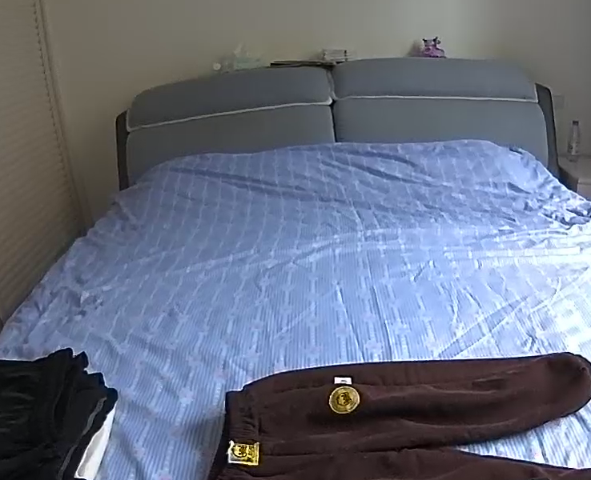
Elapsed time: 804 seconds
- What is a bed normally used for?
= It is used for sleeping or resting.
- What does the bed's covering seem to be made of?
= Thin woven fabric
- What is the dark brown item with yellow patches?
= It looks like a pair of trousers.
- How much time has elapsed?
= 804 seconds
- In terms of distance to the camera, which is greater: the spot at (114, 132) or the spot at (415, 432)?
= spot at (114, 132)
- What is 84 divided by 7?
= 12
